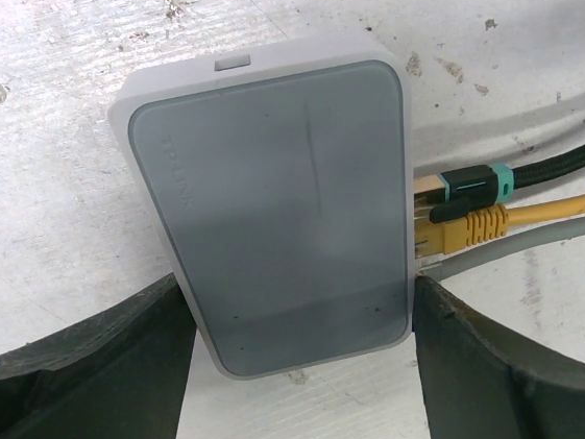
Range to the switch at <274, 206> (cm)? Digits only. 11.9
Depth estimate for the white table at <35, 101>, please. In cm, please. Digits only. 14.6
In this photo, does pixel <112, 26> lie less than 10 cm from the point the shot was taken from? no
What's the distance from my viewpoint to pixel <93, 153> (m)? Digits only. 0.153
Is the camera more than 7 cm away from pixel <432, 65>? yes
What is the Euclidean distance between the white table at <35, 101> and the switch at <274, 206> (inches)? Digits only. 3.5
